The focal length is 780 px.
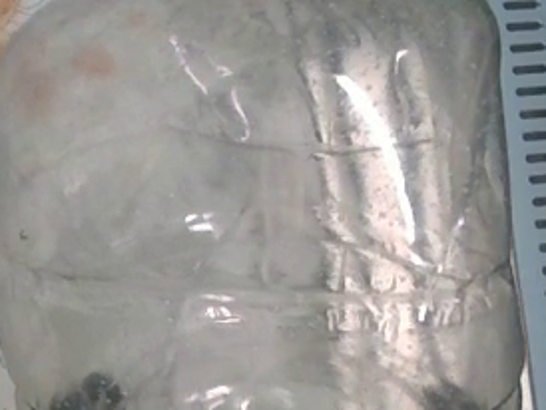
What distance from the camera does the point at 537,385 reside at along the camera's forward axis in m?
0.363

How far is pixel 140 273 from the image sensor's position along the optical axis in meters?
0.075

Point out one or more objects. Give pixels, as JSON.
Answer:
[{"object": "clear bottle", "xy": [256, 317]}]

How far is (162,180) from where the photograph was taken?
0.249ft

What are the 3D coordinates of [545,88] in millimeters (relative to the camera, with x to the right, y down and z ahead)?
(134, -57, 395)

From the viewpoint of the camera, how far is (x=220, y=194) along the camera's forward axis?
76 millimetres

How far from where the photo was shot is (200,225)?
75 millimetres

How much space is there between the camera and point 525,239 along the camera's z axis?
0.377m

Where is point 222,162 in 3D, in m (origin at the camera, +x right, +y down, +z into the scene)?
(-0.005, -0.004, 0.076)

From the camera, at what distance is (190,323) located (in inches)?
2.95

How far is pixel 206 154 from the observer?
3.00 inches
